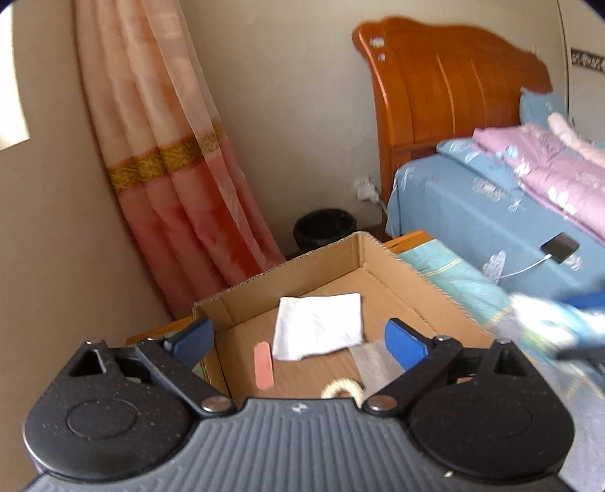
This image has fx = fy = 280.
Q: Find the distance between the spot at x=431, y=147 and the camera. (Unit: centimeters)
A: roughly 104.3 cm
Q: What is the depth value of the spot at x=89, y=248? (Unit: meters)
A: roughly 0.392 m
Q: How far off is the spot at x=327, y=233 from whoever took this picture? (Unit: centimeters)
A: roughly 122.2 cm
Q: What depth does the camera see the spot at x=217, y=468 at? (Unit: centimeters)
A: roughly 4.0 cm
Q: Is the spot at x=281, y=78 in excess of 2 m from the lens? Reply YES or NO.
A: NO
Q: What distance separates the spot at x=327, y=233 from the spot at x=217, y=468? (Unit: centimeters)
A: roughly 119.7 cm
